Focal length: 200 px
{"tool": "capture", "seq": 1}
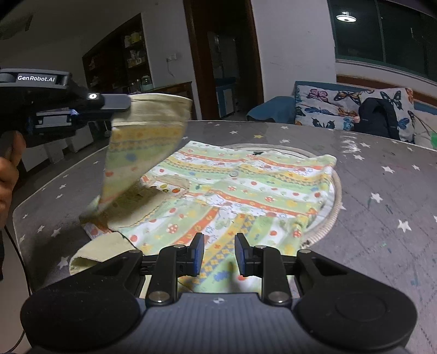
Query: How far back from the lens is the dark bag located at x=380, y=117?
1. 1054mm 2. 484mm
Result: 1
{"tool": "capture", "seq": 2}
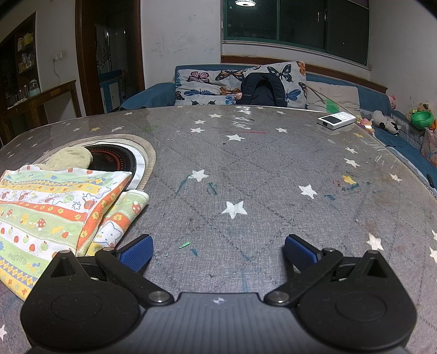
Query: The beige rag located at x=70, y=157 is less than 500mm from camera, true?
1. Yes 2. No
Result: 1
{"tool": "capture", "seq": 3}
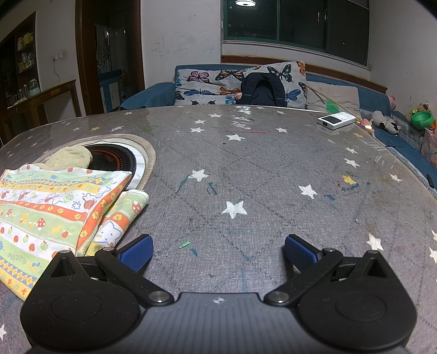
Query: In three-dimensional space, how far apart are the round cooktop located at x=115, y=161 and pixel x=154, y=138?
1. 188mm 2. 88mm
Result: 2
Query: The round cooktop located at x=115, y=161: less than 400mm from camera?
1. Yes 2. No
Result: 1
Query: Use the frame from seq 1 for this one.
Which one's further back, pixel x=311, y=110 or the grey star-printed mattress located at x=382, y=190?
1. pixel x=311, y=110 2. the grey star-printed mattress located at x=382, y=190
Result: 1
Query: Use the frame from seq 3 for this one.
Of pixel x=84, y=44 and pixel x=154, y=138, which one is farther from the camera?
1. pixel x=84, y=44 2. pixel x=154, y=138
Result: 1
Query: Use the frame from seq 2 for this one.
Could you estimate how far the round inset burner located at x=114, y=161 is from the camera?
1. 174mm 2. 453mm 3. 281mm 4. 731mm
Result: 3
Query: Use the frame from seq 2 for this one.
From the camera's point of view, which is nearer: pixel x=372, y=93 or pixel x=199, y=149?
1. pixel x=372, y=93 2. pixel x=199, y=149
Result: 2
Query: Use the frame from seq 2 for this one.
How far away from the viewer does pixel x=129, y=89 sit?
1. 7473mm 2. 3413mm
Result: 2
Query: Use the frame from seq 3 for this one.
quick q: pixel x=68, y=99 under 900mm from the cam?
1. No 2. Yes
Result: 1
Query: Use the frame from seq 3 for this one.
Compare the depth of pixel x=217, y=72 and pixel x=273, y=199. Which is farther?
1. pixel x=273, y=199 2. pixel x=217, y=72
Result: 2
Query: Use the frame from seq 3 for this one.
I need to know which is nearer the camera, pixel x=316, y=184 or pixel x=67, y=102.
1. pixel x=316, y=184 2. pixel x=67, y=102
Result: 1
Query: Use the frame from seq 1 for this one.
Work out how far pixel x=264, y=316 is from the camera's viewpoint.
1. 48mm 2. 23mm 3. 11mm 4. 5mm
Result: 1
